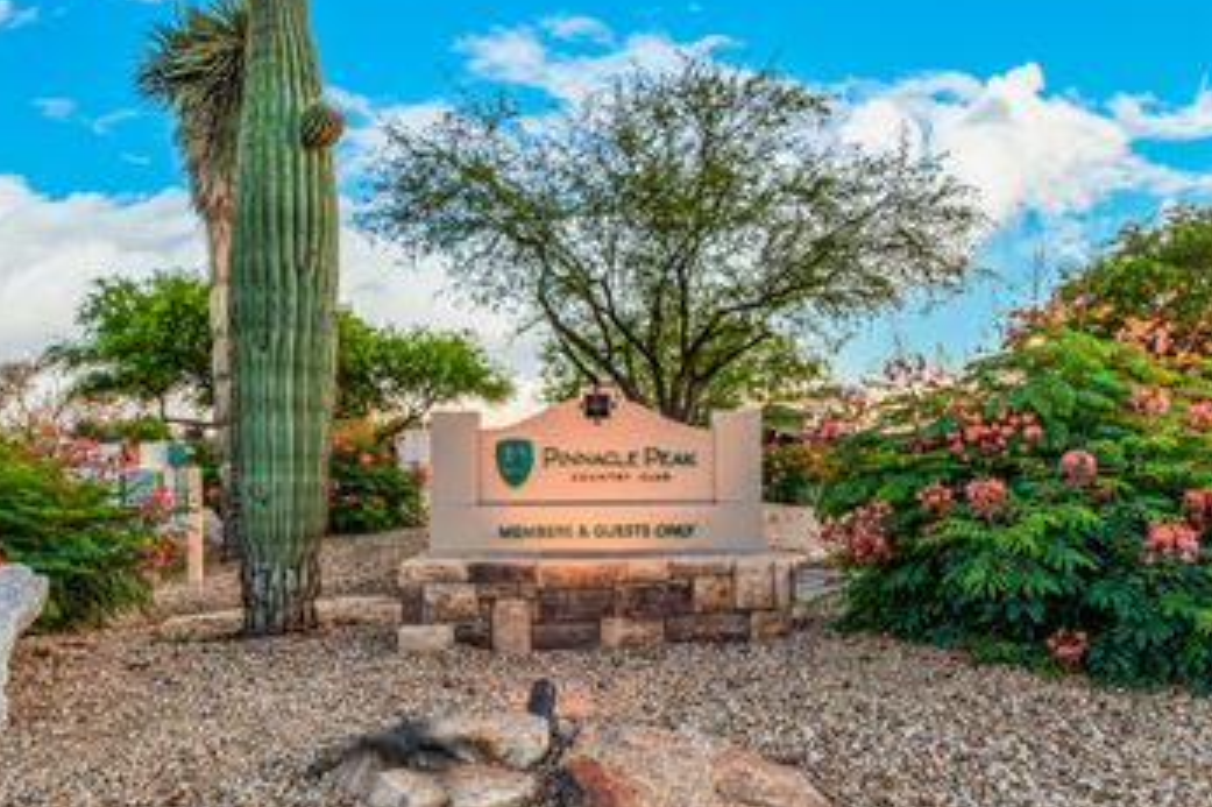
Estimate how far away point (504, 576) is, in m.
4.969
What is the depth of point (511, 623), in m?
4.930
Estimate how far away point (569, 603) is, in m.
4.994
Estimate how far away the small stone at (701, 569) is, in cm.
506.2
